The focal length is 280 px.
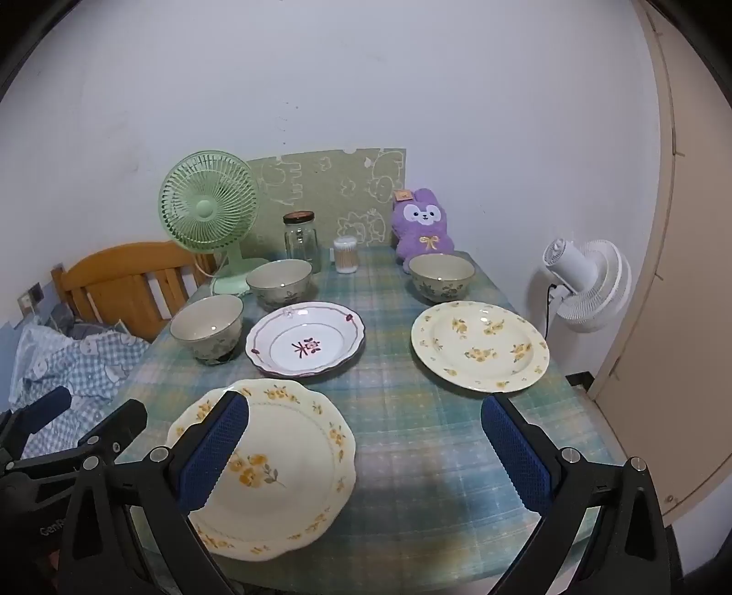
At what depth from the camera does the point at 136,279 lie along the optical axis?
2.400ft

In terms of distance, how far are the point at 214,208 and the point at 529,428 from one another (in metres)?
0.552

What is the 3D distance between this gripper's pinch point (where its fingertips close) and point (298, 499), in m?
0.175

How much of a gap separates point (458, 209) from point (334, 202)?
0.333 metres

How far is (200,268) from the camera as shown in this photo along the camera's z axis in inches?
27.56

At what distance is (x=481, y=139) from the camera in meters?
0.590

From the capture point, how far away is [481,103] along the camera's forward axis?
1.752ft

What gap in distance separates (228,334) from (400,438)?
26.4 cm

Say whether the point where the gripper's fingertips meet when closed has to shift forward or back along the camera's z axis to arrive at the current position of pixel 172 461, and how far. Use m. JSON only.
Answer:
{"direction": "back", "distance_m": 0.070}

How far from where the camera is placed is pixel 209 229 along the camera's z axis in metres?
0.469

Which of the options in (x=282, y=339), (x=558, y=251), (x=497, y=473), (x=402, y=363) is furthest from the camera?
(x=558, y=251)

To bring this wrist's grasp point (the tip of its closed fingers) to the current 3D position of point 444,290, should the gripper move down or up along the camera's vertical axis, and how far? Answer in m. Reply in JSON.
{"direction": "up", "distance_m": 0.076}

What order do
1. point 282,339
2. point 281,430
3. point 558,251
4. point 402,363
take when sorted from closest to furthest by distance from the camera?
1. point 281,430
2. point 402,363
3. point 282,339
4. point 558,251

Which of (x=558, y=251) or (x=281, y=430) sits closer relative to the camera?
(x=281, y=430)

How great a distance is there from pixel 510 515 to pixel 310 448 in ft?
0.709

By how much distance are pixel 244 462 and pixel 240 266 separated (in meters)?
0.500

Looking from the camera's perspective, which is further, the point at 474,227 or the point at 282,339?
the point at 474,227

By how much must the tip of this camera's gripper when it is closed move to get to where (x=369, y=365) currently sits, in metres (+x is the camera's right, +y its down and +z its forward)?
(0.006, 0.034, 0.259)

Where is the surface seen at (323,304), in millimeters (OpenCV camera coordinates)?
(-69, -17, 471)

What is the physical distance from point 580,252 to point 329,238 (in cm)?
69.4

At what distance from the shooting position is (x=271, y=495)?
0.221m

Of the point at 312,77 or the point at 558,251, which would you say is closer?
the point at 312,77

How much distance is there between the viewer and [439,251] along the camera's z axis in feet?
1.988

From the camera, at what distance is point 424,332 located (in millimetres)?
391

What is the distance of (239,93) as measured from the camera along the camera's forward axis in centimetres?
50.1

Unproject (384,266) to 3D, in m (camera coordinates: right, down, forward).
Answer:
(0.048, -0.115, 0.672)

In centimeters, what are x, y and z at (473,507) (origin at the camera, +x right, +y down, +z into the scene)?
(10.3, 18.3, 20.7)
